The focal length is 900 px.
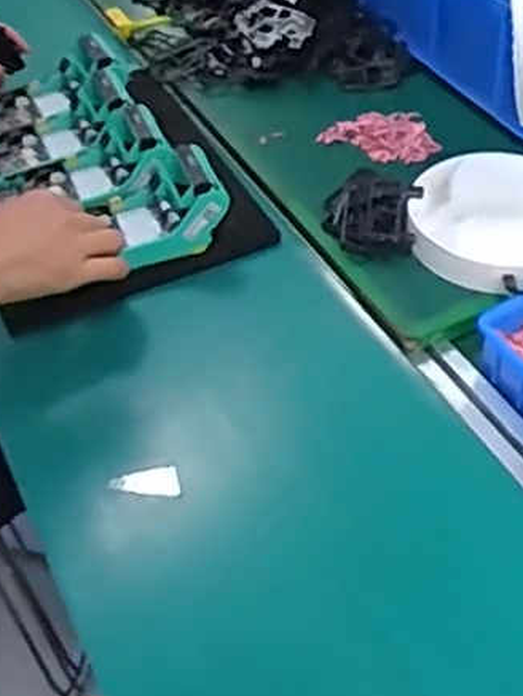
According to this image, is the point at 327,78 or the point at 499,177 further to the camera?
the point at 327,78

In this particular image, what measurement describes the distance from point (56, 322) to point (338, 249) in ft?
0.788

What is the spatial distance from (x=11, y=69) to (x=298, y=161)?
0.999 feet

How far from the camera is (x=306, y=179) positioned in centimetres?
87.3

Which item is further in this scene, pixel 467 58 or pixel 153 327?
pixel 467 58

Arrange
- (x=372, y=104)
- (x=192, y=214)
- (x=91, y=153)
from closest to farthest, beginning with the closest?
(x=192, y=214), (x=91, y=153), (x=372, y=104)

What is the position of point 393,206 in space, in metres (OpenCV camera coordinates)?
(0.113, -0.122, 0.765)

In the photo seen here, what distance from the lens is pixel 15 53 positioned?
922 mm

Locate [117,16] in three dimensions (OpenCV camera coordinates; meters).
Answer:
(-0.160, -0.370, 1.020)

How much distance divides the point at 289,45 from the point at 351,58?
0.077 m

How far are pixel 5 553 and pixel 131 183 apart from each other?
0.737 m

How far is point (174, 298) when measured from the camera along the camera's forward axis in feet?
2.503

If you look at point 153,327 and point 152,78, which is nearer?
point 153,327

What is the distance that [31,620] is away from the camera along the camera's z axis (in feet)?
4.491

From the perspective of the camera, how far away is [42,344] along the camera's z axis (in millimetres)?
732

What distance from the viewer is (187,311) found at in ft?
2.490

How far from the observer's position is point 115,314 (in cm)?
75.2

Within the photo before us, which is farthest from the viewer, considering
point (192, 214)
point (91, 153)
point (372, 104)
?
point (372, 104)

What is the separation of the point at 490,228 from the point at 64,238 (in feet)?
1.111

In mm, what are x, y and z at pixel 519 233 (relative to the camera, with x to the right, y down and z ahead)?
(213, -95, 730)

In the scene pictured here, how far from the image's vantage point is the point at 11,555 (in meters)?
1.318

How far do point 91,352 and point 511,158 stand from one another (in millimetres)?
404

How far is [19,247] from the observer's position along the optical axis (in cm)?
64.9
